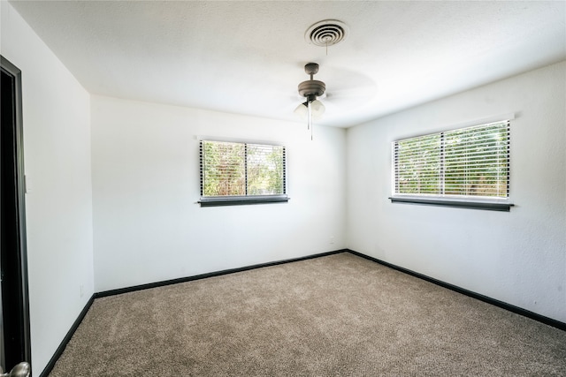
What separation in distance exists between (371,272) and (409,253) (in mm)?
603

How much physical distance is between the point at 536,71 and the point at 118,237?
4.83 meters

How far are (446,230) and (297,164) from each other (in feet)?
7.68

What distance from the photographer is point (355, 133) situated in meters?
4.41

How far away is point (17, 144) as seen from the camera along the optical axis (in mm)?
1414

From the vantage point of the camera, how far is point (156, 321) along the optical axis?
232 centimetres

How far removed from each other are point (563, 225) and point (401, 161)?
5.94 feet

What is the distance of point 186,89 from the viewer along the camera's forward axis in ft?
8.76

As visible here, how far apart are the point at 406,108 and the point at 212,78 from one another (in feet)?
8.80

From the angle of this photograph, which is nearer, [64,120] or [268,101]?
[64,120]

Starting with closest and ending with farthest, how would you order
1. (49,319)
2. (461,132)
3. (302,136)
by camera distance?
(49,319)
(461,132)
(302,136)

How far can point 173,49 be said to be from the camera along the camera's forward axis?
74.7 inches

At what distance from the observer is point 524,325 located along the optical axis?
2191mm

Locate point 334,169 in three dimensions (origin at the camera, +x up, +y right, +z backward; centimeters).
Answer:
(35, 98, -449)

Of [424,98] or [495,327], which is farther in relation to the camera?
[424,98]

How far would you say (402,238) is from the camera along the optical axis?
3564 millimetres

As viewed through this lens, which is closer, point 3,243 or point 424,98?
point 3,243

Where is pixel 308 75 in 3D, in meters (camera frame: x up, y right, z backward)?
(1.13, 0.25, -2.36)

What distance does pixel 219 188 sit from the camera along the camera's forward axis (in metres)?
3.50

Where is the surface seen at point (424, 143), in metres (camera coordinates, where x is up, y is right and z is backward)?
(0.63, 1.98, -3.29)

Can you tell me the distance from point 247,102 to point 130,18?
65.1 inches

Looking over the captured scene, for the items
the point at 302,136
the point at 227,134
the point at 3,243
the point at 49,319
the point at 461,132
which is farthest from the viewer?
the point at 302,136

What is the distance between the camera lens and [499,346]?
1.92 m
